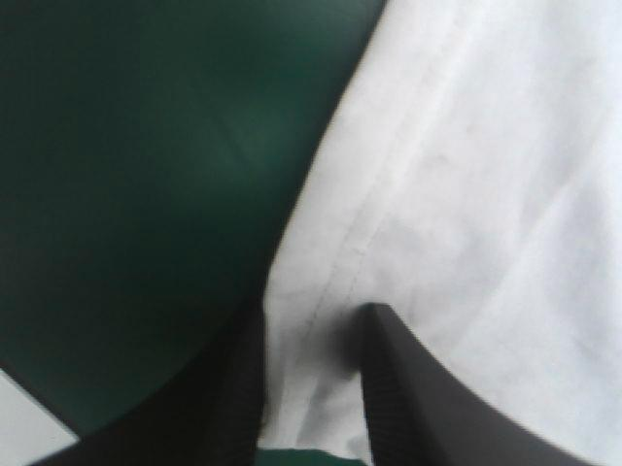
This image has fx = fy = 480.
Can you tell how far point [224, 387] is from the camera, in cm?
Roughly 8.0cm
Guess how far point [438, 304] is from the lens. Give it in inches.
Roughly 4.6in
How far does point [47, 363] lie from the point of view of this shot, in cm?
Roughly 12.1cm
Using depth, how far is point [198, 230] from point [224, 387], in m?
Roughly 0.038m
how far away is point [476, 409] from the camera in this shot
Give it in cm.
Roughly 7.5cm
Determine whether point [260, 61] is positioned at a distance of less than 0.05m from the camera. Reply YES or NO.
NO
